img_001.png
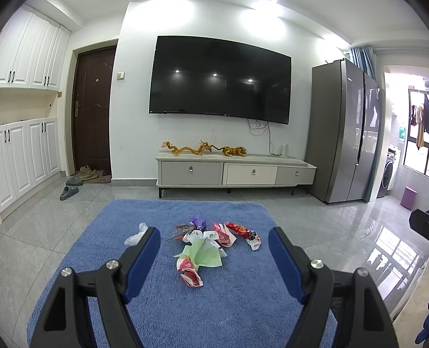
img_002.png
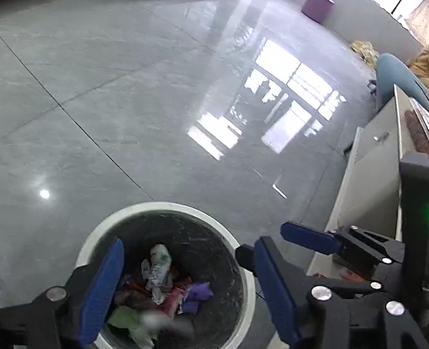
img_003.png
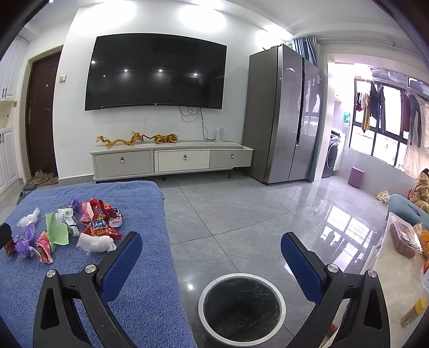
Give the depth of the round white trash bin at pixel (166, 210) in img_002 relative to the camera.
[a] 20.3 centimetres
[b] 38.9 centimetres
[b]
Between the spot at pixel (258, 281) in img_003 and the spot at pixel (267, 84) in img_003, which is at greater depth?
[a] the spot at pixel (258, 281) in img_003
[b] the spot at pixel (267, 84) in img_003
[b]
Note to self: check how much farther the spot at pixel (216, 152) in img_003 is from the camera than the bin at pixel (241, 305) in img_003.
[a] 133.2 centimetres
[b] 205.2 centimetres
[a]
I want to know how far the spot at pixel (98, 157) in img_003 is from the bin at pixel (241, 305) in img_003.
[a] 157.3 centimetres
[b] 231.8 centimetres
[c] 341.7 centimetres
[a]
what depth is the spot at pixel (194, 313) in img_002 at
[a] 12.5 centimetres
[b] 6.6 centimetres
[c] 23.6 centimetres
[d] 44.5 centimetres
[d]
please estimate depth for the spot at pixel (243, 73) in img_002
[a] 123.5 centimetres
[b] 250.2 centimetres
[a]
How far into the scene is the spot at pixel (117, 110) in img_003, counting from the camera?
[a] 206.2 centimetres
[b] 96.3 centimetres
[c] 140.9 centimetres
[c]
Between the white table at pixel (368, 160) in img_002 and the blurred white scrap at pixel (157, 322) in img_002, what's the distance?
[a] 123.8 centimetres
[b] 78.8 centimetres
[b]
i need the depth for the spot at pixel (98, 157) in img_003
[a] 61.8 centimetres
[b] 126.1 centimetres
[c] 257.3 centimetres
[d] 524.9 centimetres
[b]
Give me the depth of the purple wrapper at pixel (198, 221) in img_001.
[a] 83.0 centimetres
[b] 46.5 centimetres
[b]
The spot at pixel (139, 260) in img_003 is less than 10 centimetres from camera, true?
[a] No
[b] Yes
[a]
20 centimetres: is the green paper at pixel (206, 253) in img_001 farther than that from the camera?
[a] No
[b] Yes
[b]
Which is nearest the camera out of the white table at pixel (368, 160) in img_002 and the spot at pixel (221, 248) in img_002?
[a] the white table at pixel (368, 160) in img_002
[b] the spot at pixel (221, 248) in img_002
[b]
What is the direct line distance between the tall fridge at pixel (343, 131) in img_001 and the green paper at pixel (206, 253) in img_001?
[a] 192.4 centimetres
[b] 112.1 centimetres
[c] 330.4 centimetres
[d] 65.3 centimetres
[a]
